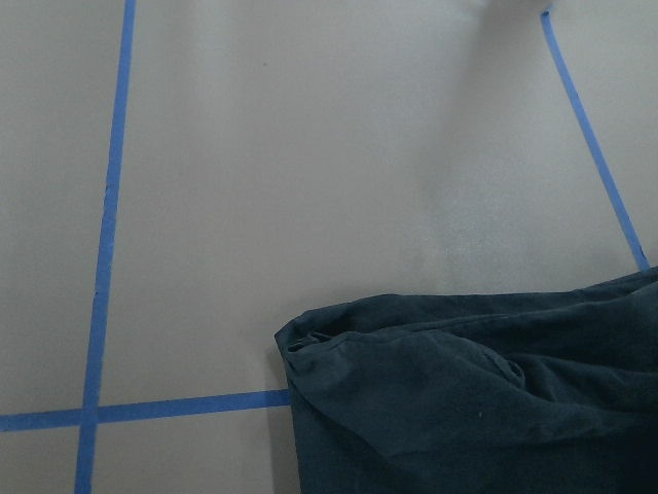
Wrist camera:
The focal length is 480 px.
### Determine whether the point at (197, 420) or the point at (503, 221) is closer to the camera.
The point at (197, 420)

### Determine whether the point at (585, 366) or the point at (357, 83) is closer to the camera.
The point at (585, 366)

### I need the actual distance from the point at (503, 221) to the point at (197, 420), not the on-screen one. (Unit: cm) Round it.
27 centimetres

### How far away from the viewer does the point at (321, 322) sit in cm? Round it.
31 centimetres

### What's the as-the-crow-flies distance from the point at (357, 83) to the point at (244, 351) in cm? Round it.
25 centimetres

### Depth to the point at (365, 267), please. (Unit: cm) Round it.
35 centimetres

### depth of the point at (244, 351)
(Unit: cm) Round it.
32 centimetres

